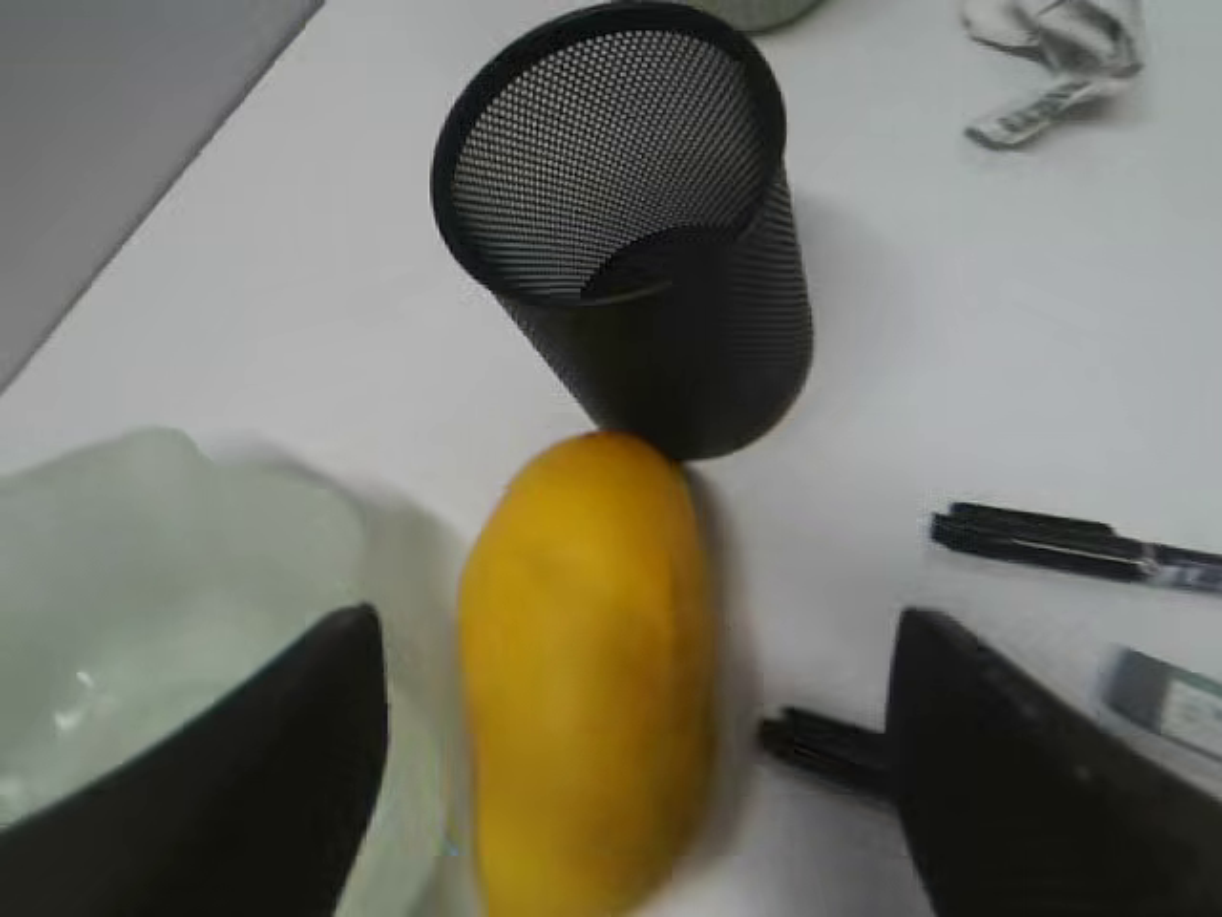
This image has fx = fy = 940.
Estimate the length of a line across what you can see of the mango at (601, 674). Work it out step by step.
Physical span ≈ 6.2 cm
Edges: (463, 674), (716, 674)
Span in the image = 716 - 463 = 253 px
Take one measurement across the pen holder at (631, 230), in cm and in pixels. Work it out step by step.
Physical span ≈ 7.8 cm
Edges: (453, 256), (792, 213)
Span in the image = √((792 - 453)² + (256 - 213)²) = 342 px
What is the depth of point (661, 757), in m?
0.21
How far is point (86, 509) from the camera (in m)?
0.28
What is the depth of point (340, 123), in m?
0.37
